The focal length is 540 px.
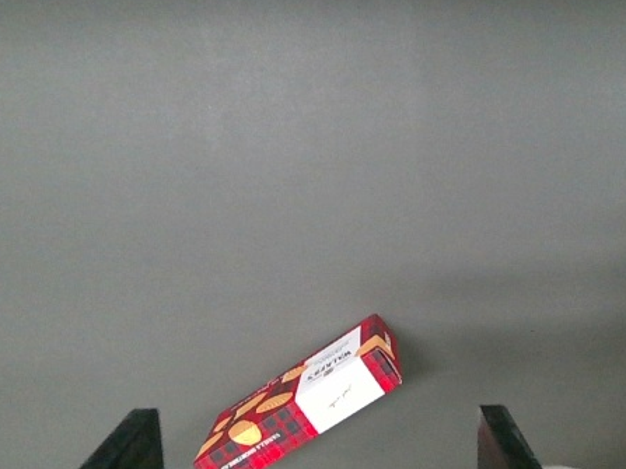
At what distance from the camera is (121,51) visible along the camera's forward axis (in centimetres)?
54.2

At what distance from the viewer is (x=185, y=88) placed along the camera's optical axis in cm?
54.2

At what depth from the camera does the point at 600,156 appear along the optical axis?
51.0cm

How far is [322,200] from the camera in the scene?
544mm

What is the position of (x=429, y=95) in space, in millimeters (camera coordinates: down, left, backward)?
(-134, -113, -518)

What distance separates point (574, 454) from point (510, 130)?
14.45 inches

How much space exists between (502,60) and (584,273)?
227mm

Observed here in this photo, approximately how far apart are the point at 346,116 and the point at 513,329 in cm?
27.4

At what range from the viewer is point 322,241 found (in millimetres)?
551

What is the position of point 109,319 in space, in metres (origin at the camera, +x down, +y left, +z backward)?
(0.089, 0.211, -0.585)

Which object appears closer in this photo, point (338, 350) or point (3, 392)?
point (338, 350)

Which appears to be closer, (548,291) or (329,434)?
(548,291)

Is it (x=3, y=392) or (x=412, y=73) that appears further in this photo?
(x=3, y=392)

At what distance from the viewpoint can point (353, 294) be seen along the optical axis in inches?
21.89

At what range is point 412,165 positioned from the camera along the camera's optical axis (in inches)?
20.86

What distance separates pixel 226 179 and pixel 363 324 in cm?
19.8

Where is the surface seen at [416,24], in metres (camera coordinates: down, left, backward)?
(-0.200, -0.099, -0.510)

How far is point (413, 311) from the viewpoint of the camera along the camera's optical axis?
21.77 inches

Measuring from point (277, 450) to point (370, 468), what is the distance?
12.1cm

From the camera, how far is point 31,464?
0.64 m

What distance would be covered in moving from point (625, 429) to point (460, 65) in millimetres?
418
